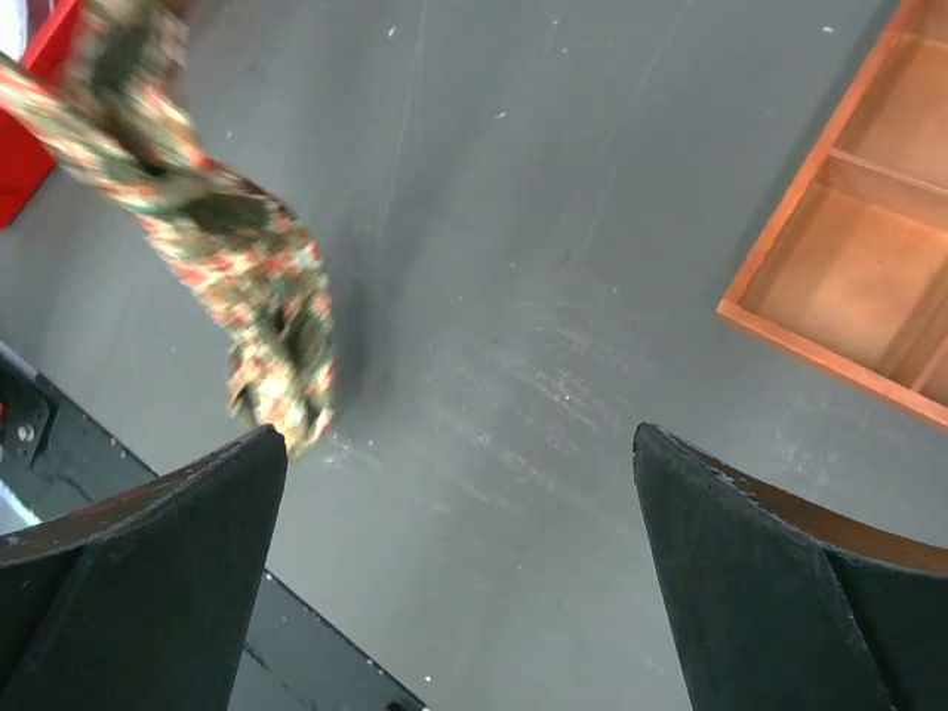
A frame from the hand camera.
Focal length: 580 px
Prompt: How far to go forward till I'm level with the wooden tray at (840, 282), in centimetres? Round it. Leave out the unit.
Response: 14

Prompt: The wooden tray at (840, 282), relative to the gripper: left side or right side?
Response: right

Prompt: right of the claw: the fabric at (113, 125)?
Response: no

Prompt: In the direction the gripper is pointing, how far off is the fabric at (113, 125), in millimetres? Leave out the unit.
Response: 141

